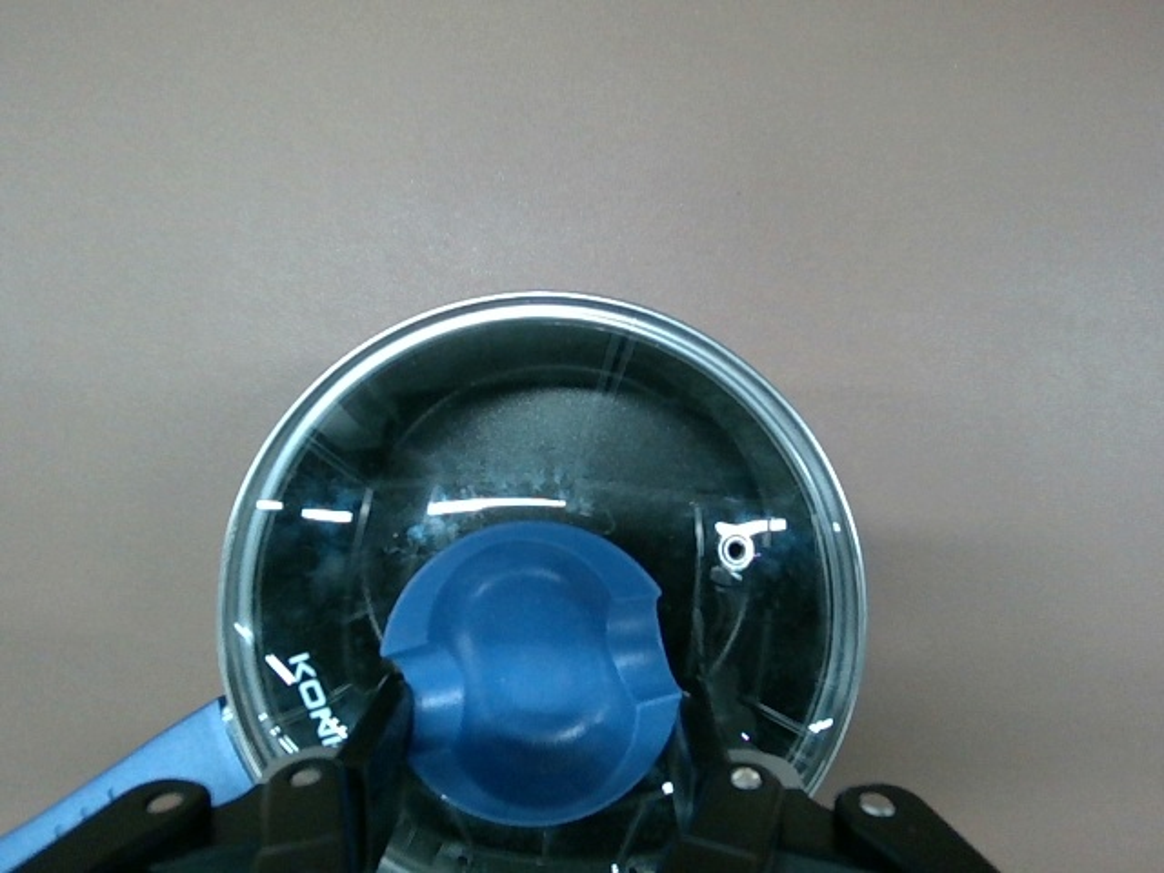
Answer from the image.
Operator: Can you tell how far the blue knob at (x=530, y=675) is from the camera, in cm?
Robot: 14.3 centimetres
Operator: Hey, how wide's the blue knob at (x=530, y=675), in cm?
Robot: 5.2 centimetres
